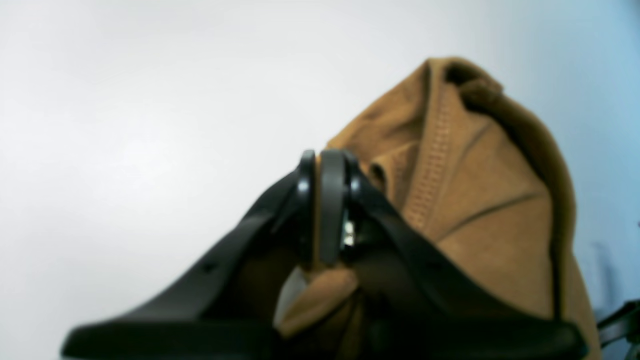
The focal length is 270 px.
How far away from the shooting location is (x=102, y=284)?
10.5cm

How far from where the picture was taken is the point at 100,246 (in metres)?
0.11

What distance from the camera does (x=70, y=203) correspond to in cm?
10.7

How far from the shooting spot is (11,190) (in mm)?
102

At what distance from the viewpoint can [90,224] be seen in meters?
0.11

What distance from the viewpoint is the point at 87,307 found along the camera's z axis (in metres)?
0.10
